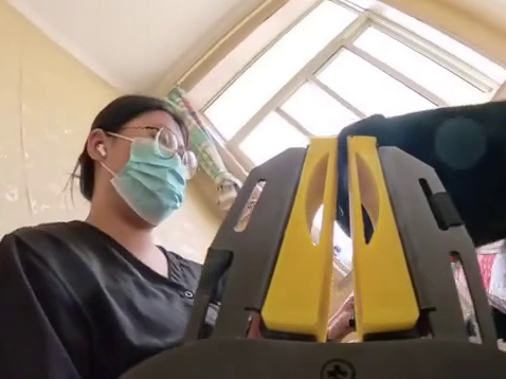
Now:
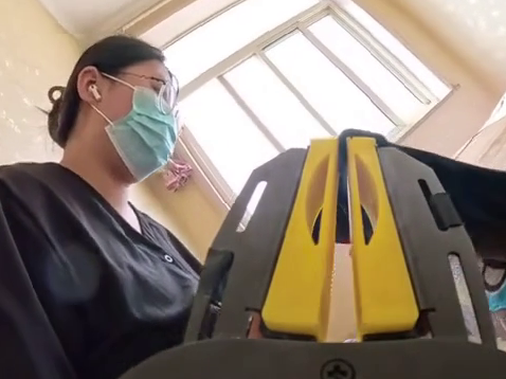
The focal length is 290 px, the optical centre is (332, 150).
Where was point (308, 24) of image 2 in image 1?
[353, 40]
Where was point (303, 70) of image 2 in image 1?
[357, 85]
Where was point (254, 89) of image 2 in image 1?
[311, 113]
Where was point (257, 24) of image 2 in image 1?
[304, 51]
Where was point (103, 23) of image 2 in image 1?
[159, 82]
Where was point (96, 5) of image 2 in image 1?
[149, 68]
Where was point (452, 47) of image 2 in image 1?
[501, 26]
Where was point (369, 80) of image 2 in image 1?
[426, 81]
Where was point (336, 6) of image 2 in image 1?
[376, 16]
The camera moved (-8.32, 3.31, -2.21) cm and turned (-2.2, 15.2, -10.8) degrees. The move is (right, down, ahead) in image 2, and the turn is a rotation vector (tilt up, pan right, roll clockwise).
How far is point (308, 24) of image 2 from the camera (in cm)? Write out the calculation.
Same point in image 1: (353, 40)
Lens distortion: too large to triangulate
Depth by eye: about 313.6 cm
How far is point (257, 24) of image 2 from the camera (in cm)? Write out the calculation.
Same point in image 1: (304, 51)
Lens distortion: too large to triangulate
Depth by eye: about 305.6 cm
